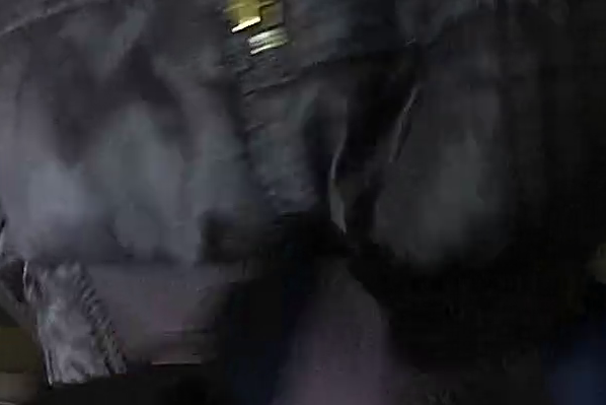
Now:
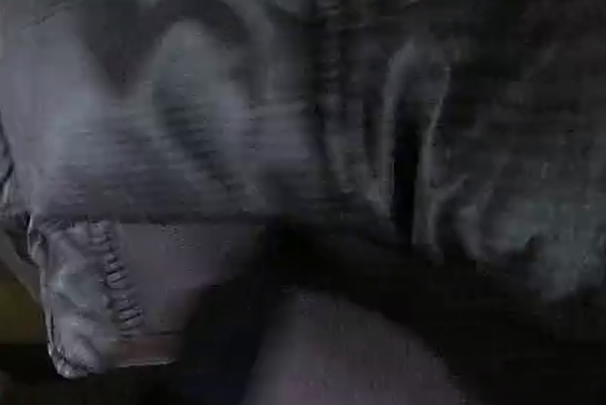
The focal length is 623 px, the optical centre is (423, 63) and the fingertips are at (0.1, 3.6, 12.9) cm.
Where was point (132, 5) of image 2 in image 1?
[89, 79]
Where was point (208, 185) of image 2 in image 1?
[162, 227]
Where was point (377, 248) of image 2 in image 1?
[308, 274]
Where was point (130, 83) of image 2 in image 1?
[92, 145]
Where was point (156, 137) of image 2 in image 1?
[116, 189]
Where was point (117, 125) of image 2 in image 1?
[84, 181]
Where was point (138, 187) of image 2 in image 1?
[106, 232]
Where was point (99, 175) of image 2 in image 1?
[74, 223]
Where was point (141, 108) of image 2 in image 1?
[102, 165]
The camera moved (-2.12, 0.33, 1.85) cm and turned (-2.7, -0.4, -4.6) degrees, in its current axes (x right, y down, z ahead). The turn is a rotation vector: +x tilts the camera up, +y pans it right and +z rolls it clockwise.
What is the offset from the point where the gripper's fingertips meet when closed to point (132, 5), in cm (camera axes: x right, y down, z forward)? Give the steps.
Match in image 1: (89, 79)
Lens distortion: too large to triangulate
Estimated depth: about 12.1 cm
Right of the camera: about -6.2 cm
Down from the camera: about -1.2 cm
Offset = (right, down, depth) - fingertips = (-6.2, -1.2, 12.1) - (0.1, 3.6, 12.9) = (-6.3, -4.8, -0.8) cm
Between the fingers? no
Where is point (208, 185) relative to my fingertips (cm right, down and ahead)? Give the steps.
Match in image 1: (162, 227)
Lens distortion: too large to triangulate
Estimated depth: about 11.3 cm
Right of the camera: about -4.1 cm
Down from the camera: about 2.3 cm
Offset = (right, down, depth) - fingertips = (-4.1, 2.3, 11.3) - (0.1, 3.6, 12.9) = (-4.2, -1.3, -1.6) cm
Between the fingers? maybe
